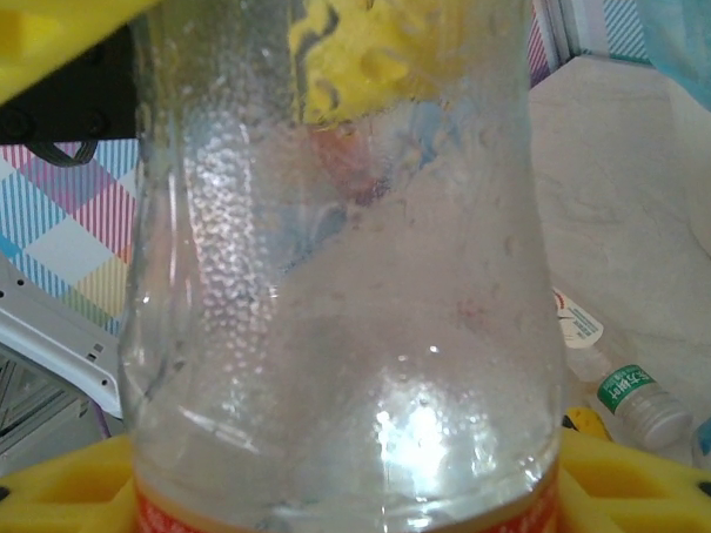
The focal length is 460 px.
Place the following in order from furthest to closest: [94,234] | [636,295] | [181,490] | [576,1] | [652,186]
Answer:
[576,1] → [94,234] → [652,186] → [636,295] → [181,490]

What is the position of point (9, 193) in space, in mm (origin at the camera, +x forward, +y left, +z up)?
(611, 472, 100)

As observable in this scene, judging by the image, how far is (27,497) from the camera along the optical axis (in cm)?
6.0

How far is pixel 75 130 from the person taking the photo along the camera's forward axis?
10.0cm

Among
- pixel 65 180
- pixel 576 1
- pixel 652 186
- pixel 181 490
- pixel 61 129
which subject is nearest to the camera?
pixel 181 490

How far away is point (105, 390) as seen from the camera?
1.378 feet

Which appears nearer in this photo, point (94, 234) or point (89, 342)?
point (89, 342)

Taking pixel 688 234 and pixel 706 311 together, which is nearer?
pixel 706 311

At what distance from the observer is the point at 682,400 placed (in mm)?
366

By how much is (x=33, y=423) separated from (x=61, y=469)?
36.17 inches

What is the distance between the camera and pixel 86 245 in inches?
26.93

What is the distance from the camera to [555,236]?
53.3 centimetres

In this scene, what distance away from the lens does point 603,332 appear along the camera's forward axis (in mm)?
371

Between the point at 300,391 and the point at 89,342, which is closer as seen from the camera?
the point at 300,391

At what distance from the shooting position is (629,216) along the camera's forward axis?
50.4 centimetres

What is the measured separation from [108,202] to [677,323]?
0.71 m

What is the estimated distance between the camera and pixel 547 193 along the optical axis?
0.59 meters

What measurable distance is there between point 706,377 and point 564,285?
0.15 metres

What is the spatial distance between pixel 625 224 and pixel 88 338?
21.77 inches

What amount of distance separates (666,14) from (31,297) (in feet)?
1.70

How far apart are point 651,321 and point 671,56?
22.6cm

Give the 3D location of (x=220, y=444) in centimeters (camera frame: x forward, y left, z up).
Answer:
(4.9, 1.4, -1.9)

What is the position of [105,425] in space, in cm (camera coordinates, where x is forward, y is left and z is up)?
(69.2, 38.3, -24.4)
